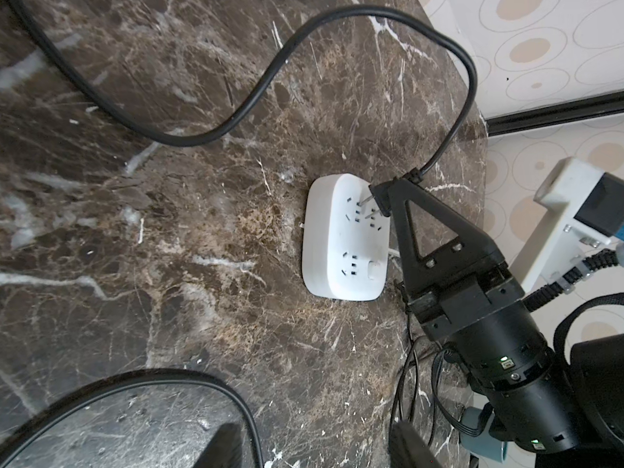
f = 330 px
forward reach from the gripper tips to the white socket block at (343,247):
17 centimetres
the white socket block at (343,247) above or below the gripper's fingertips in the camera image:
above
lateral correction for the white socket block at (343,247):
right
